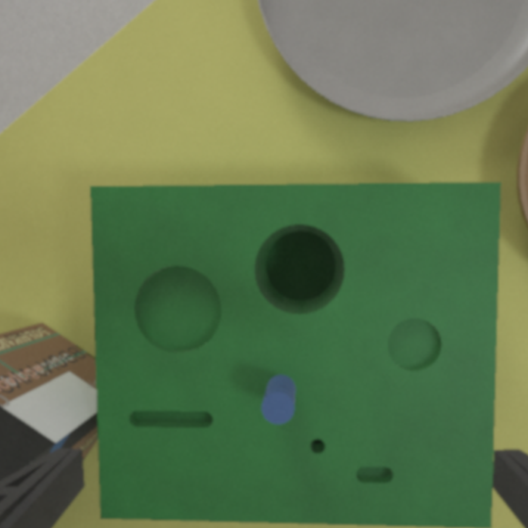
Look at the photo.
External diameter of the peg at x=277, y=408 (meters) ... 0.013 m
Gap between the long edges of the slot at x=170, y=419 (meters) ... 0.008 m
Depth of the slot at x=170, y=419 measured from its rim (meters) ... 0.006 m
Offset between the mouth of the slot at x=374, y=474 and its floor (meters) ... 0.005 m
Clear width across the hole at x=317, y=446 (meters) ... 0.007 m
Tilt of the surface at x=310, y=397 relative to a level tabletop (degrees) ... 0°
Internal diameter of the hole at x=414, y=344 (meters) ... 0.023 m
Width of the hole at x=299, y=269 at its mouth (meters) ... 0.040 m
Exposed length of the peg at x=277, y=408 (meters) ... 0.024 m
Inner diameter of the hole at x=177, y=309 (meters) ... 0.040 m
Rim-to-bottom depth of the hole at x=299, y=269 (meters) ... 0.057 m
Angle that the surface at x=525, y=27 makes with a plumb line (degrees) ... 64°
